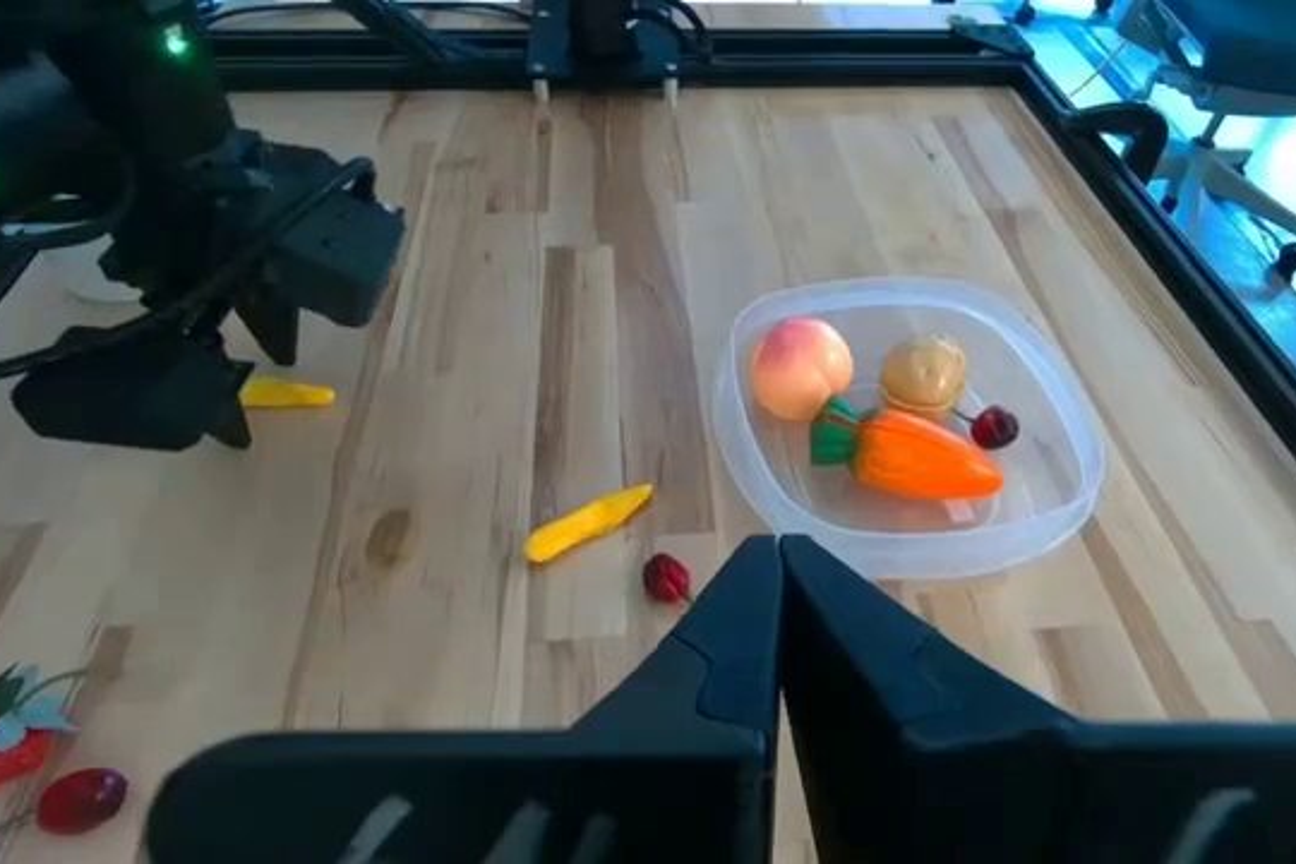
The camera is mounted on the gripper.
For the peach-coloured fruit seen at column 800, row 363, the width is 54 mm.
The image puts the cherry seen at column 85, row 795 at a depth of 269 mm.
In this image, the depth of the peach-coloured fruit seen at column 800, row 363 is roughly 397 mm.
